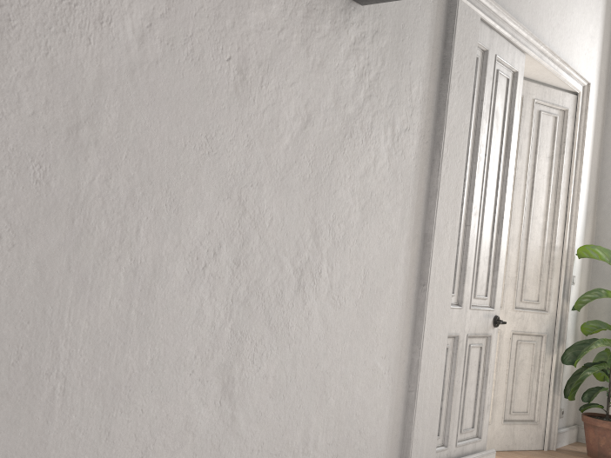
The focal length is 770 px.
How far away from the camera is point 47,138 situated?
234 cm

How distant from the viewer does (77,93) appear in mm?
2412

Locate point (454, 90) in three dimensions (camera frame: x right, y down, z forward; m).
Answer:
(0.86, -0.79, 4.44)

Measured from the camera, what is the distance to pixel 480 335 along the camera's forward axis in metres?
4.97

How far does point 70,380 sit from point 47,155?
2.36 feet

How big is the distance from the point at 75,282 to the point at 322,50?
1.58 m

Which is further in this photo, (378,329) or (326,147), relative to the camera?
(378,329)

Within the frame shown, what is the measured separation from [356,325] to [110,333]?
4.91ft

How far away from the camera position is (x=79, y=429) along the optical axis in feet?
8.18

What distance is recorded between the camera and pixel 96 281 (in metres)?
2.51

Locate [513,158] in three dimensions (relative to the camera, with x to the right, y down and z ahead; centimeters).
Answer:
(140, -48, 522)

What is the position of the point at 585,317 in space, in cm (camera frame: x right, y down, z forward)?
(238, 76, 659)

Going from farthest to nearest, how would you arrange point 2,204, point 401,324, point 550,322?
1. point 550,322
2. point 401,324
3. point 2,204

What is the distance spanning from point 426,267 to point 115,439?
2139 millimetres

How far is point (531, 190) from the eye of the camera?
19.4 feet

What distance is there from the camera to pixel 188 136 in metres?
2.80

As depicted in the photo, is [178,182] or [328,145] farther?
[328,145]

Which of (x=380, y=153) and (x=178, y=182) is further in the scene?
(x=380, y=153)

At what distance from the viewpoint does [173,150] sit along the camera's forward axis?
2747 mm

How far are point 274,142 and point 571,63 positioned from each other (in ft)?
11.9

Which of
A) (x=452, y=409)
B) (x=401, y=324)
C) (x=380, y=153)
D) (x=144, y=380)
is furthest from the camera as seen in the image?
(x=452, y=409)

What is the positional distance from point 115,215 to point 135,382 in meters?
0.59

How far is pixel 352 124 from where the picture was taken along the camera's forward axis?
3.63 m
